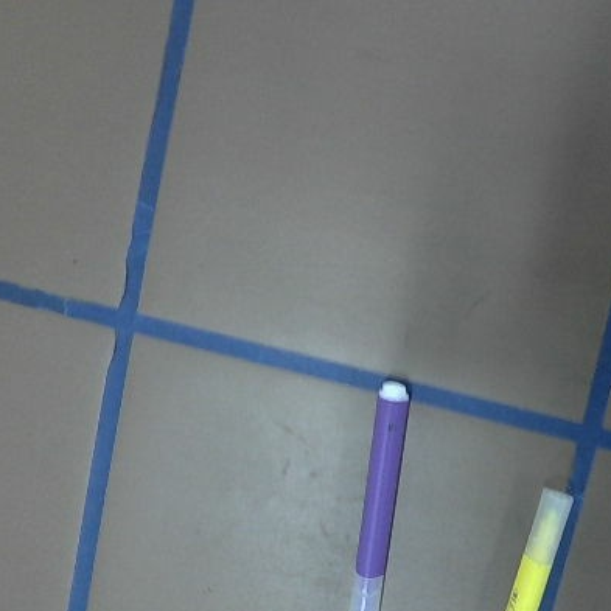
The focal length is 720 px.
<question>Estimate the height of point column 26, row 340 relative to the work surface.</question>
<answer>0 millimeters</answer>
